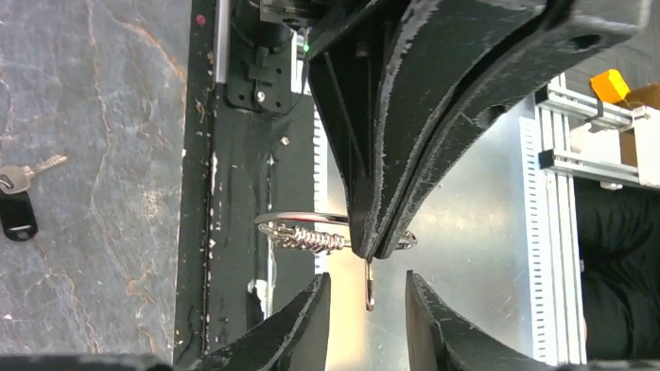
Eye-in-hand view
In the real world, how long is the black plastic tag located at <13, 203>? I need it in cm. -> It measures roughly 4.1 cm.
